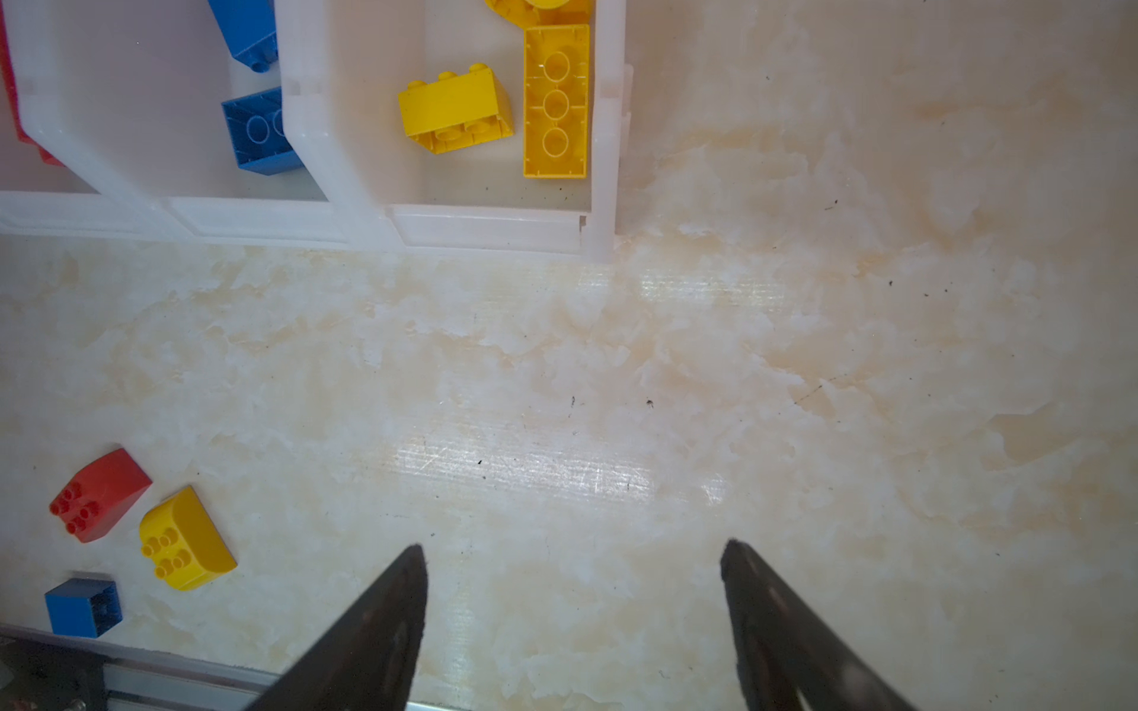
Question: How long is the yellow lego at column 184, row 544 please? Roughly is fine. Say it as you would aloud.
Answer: six centimetres

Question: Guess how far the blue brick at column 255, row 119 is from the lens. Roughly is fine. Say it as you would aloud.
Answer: twenty-one centimetres

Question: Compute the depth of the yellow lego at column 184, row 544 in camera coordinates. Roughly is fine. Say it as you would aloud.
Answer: twenty-seven centimetres

